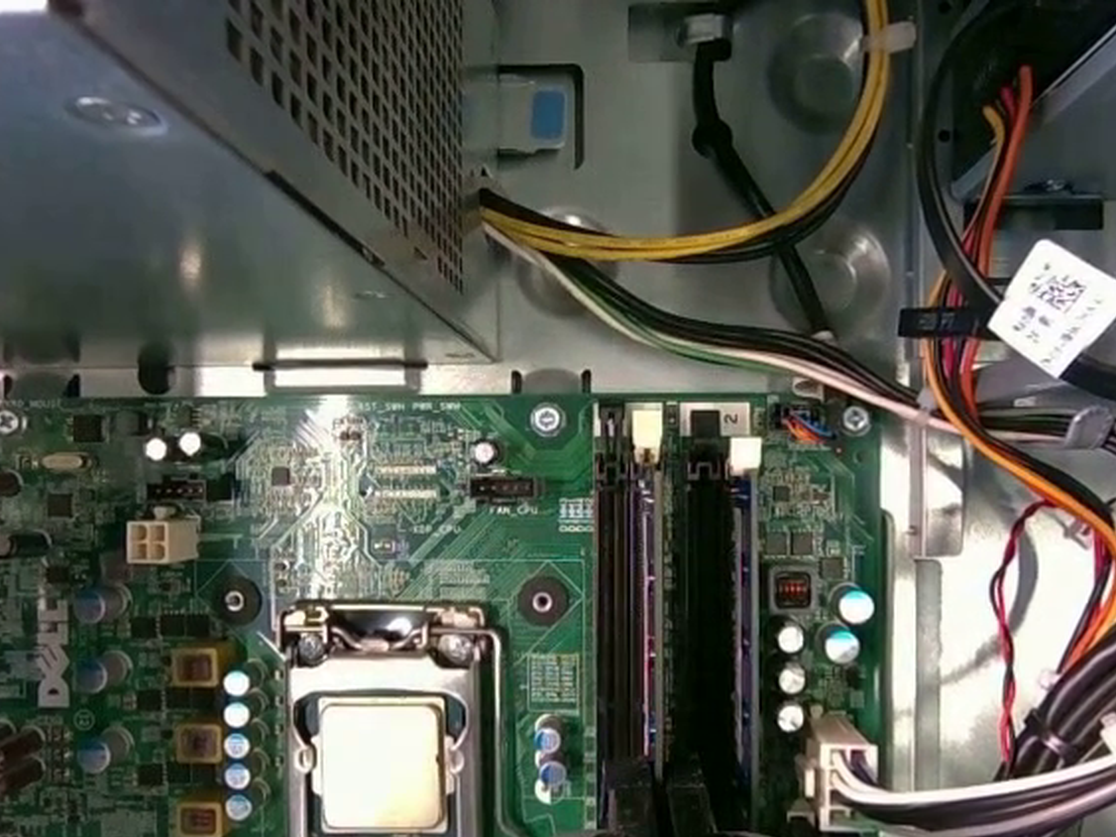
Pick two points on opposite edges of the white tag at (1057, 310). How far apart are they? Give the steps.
Actual size: about 1.3 cm
Endpoints: (1012, 281), (1099, 337)
Size in pixels = sqrt((1099 - 1012)^2 + (337 - 281)^2) = 103 px
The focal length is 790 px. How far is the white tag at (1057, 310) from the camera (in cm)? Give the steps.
Distance = focal length * actual size / size in pixels = 790 * 1.3 / 103 = 10.0 cm
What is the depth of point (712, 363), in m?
0.19
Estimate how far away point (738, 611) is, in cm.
16.1
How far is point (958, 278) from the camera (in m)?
0.12
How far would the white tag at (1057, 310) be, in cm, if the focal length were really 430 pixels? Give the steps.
Distance = focal length * actual size / size in pixels = 430 * 1.3 / 103 = 5.4 cm
